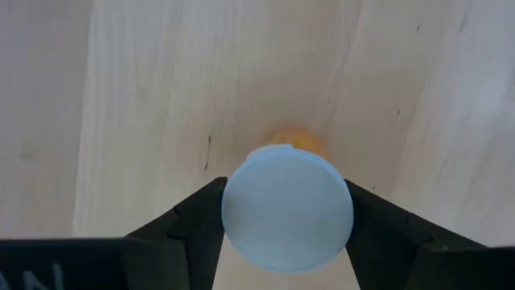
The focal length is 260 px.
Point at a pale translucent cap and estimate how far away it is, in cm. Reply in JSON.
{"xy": [288, 217], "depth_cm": 8.7}
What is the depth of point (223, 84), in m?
0.145
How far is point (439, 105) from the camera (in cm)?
14.9
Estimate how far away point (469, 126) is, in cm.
15.1
